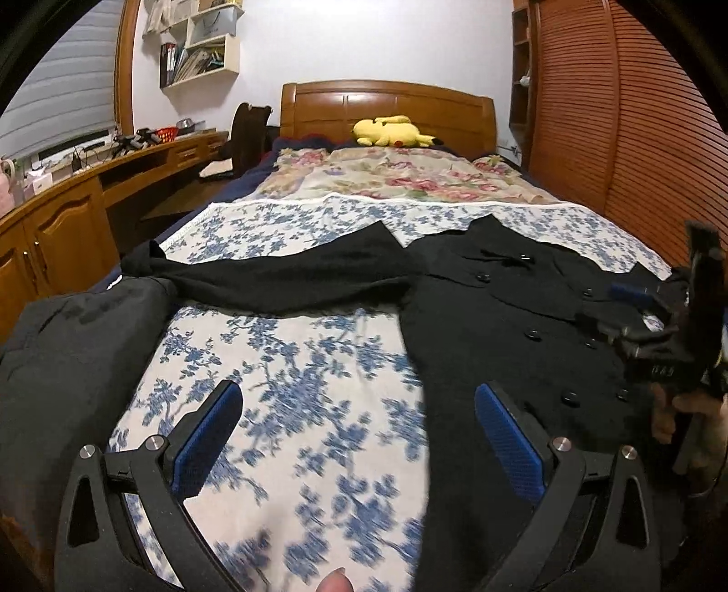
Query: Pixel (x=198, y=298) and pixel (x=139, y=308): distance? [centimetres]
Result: roughly 8.7 centimeters
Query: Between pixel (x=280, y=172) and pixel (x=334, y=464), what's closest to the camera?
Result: pixel (x=334, y=464)
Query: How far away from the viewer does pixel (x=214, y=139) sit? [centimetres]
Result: roughly 137.5 centimeters
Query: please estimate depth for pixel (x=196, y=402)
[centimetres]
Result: roughly 20.0 centimeters
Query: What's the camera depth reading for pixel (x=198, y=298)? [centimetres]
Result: roughly 31.8 centimeters
